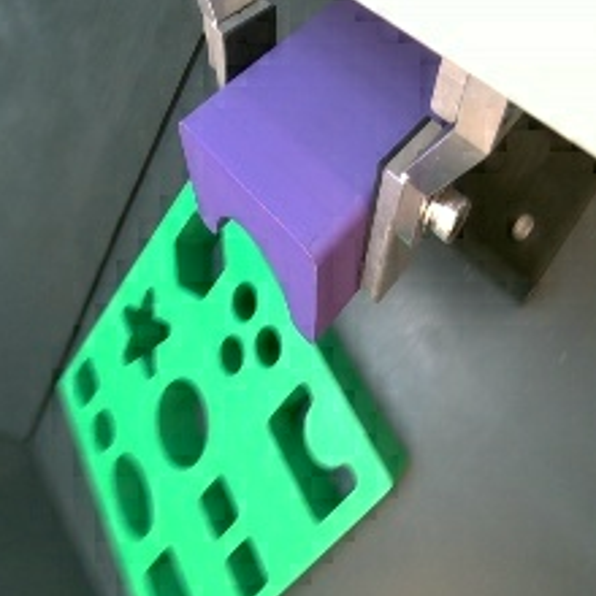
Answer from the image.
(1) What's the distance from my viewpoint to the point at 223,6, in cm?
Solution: It's about 13.9cm away.
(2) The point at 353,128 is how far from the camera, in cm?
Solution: 13.1cm.
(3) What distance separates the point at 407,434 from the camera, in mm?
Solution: Somewhere near 309mm.
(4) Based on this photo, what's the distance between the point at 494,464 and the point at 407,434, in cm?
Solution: Roughly 5.7cm.
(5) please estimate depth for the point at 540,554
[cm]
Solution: It's roughly 27.1cm from the lens.
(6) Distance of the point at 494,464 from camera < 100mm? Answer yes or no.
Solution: No
